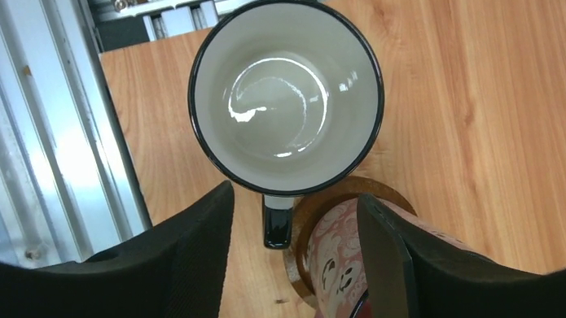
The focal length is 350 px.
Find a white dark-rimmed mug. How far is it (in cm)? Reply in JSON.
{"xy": [287, 96], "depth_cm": 17.8}
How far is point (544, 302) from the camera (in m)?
0.042
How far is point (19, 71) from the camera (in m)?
0.235
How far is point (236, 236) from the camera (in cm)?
26.3
